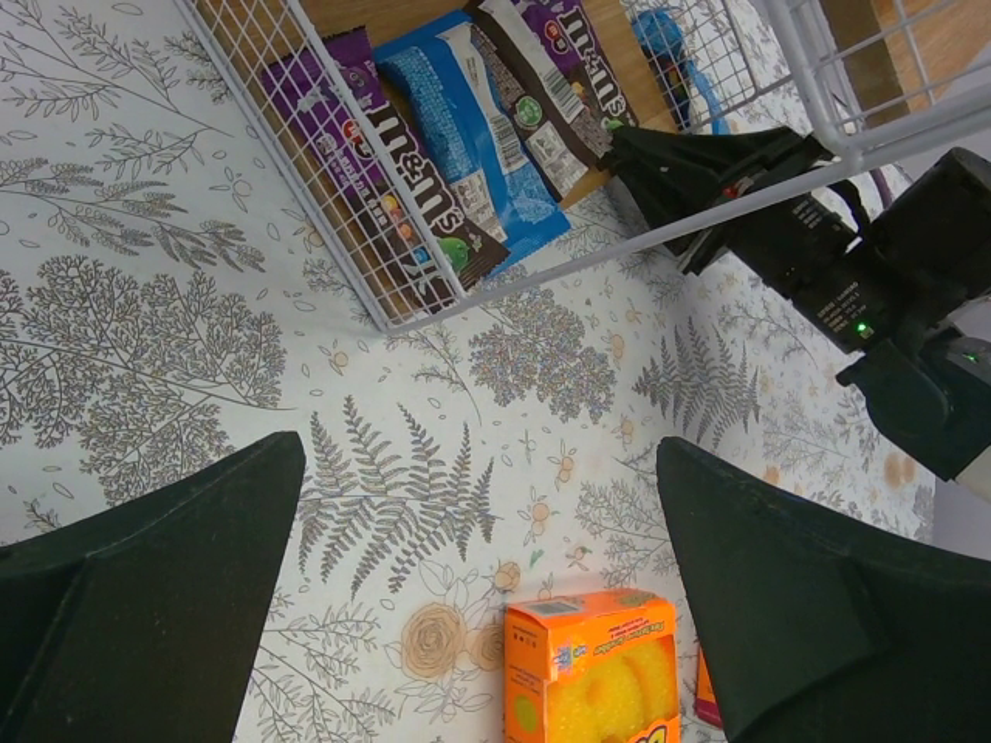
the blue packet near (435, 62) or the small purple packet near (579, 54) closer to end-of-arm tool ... The blue packet
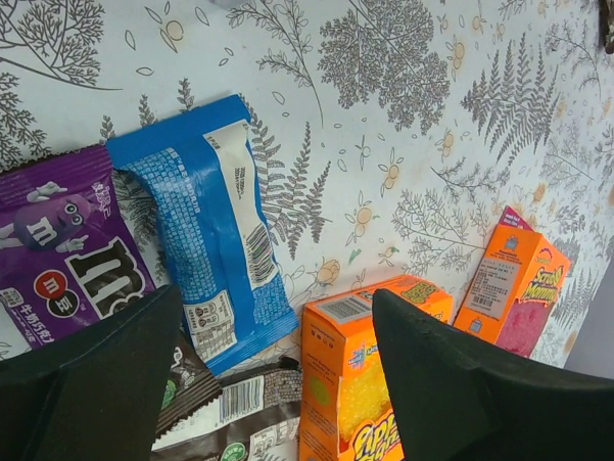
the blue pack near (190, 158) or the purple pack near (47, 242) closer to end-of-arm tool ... The blue pack
